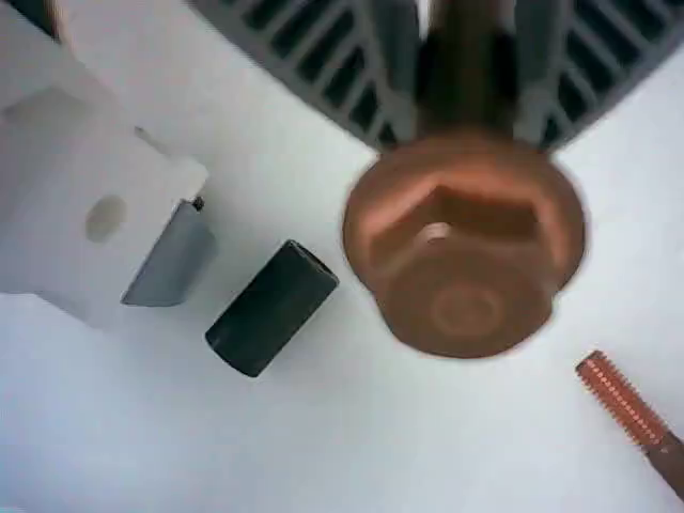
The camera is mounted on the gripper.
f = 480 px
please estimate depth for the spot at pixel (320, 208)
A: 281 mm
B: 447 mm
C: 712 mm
A: 281 mm
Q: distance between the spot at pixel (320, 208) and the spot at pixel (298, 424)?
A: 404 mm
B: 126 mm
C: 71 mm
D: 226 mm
B: 126 mm
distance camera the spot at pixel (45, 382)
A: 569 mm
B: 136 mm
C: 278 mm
C: 278 mm
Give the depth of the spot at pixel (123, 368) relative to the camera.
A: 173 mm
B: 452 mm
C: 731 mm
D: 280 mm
D: 280 mm
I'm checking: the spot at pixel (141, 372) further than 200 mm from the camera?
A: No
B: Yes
B: Yes
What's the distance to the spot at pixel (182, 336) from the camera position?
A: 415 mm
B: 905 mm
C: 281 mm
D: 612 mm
C: 281 mm
